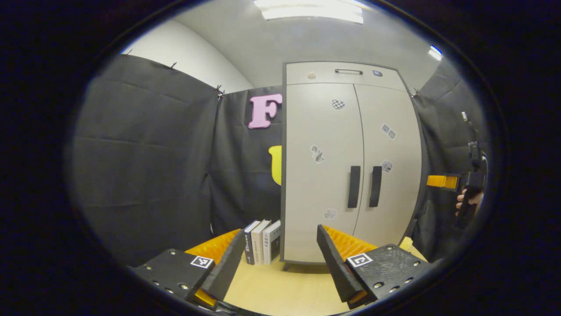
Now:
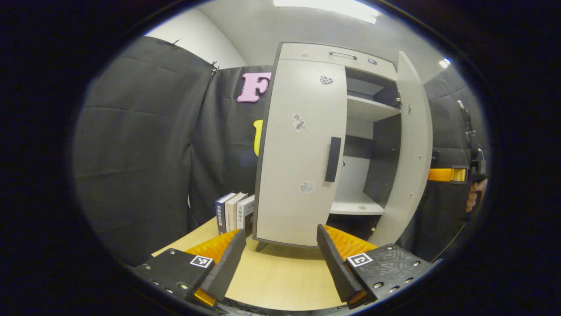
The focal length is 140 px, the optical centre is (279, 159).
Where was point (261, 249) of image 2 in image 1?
[288, 268]
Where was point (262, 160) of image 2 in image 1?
[285, 189]
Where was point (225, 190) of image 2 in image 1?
[249, 219]
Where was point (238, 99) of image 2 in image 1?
[250, 125]
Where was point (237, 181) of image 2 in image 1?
[259, 208]
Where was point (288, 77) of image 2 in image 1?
[299, 105]
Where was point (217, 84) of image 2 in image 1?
[225, 110]
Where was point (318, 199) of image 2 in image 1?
[342, 224]
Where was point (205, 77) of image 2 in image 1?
[212, 103]
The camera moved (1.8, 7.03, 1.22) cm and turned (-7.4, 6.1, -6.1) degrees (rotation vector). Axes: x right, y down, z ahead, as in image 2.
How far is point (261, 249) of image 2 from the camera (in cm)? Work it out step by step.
Match in image 1: (288, 268)
Lens distortion: too large to triangulate
Depth ≈ 61.0 cm
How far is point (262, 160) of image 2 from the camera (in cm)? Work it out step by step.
Match in image 1: (285, 189)
Lens distortion: too large to triangulate
Depth ≈ 49.8 cm
